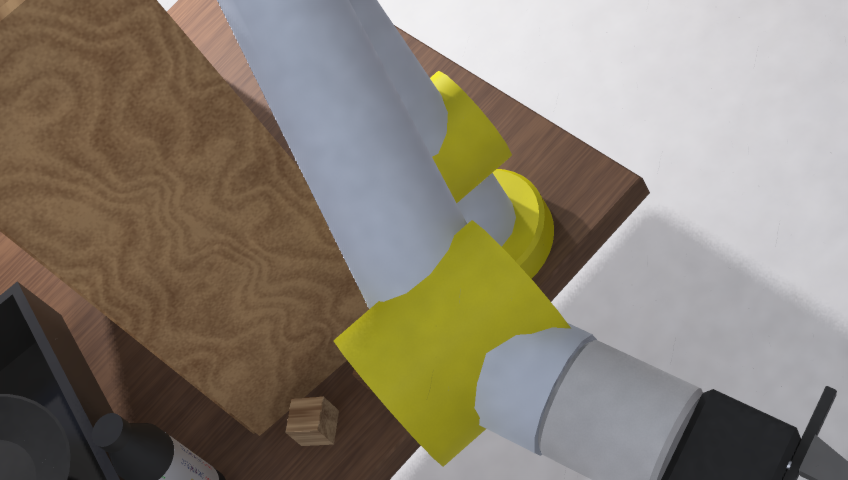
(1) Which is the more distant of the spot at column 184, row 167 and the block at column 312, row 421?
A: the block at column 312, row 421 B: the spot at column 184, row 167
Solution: A
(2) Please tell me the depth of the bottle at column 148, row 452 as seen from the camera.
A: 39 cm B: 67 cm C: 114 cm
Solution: C
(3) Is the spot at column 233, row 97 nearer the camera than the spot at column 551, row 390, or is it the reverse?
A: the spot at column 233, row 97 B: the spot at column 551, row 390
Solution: B
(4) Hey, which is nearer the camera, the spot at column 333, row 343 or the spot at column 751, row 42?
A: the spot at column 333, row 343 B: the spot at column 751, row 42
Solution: A
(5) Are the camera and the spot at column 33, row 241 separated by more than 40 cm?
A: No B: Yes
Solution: B
